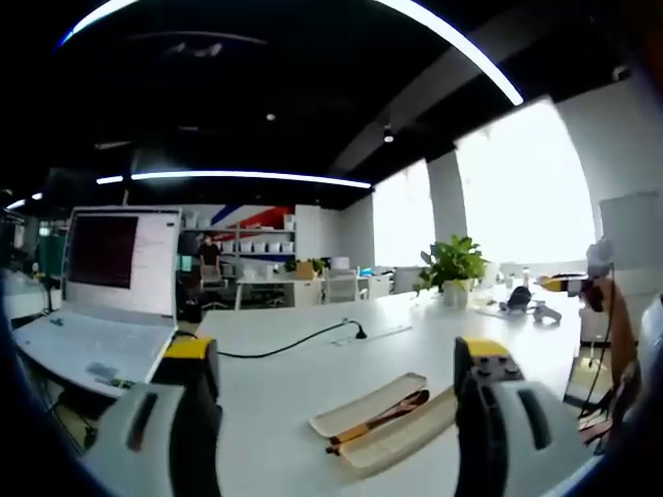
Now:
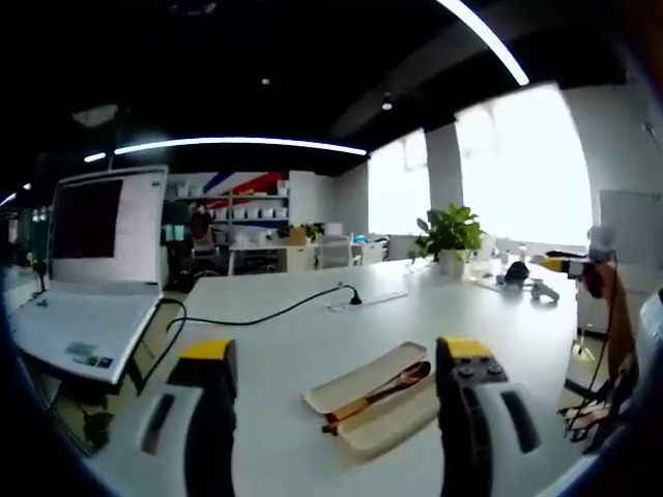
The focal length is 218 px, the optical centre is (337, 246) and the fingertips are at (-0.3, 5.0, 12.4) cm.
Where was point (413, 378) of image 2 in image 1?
[412, 405]
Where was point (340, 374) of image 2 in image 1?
[344, 402]
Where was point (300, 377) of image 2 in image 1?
[306, 406]
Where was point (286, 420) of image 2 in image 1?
[290, 444]
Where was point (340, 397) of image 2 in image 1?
[343, 423]
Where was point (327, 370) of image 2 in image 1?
[332, 399]
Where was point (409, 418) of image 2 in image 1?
[408, 440]
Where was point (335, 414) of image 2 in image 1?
[338, 437]
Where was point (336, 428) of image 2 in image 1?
[338, 449]
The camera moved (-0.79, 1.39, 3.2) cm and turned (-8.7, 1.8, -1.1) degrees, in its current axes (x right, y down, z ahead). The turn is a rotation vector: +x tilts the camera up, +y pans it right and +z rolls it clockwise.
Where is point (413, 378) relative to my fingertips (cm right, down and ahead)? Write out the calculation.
Same point in image 1: (412, 405)
Lens distortion: too large to triangulate
Depth by eye: about 26.5 cm
Right of the camera: about 11.2 cm
Down from the camera: about 19.5 cm
From the fingertips = (right, down, depth) - fingertips = (11.2, 19.5, 26.5) - (-0.3, 5.0, 12.4) = (11.5, 14.5, 14.1) cm
Would closing now pinch that exact spot? no
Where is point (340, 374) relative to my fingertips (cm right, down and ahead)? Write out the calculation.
Same point in image 1: (344, 402)
Lens distortion: too large to triangulate
Depth by eye: about 30.0 cm
Right of the camera: about 0.4 cm
Down from the camera: about 20.1 cm
From the fingertips = (right, down, depth) - fingertips = (0.4, 20.1, 30.0) - (-0.3, 5.0, 12.4) = (0.7, 15.1, 17.6) cm
Would closing now pinch that exact spot? no
